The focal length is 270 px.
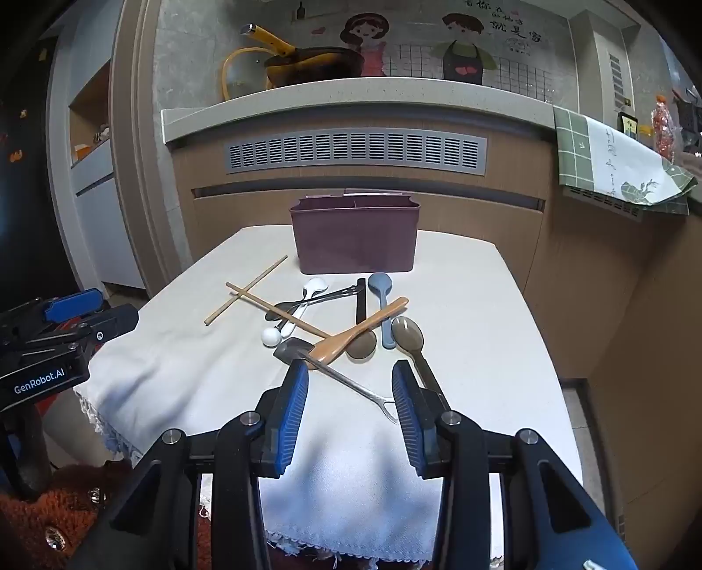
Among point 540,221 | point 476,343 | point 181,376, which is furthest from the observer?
point 540,221

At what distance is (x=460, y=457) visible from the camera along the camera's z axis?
0.193 ft

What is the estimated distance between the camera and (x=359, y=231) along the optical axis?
37.6 cm

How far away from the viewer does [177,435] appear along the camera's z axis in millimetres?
64

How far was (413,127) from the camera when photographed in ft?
1.45

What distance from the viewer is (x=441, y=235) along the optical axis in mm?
532

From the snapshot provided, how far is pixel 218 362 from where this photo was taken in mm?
263

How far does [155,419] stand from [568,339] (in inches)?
35.73

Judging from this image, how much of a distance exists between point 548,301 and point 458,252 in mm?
321

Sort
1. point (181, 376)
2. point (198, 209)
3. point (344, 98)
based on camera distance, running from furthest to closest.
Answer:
point (198, 209), point (344, 98), point (181, 376)

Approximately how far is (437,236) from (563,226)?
0.31 m

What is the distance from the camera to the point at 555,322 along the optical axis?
0.57 metres

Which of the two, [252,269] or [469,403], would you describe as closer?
[469,403]

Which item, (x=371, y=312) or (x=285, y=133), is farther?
(x=285, y=133)

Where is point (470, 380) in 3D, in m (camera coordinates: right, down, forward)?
(0.117, 0.081, 0.235)

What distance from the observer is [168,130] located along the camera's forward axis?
0.50m

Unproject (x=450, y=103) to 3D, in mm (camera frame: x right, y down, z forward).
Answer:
(184, -355, 376)

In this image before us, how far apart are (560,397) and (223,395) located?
33.7 cm

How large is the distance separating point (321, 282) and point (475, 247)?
12.50 inches

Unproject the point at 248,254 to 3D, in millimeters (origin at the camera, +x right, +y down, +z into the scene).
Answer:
(-198, -83, 496)

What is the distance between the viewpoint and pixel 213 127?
0.51 meters

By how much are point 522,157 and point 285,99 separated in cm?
49.3

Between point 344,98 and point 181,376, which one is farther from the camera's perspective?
point 344,98
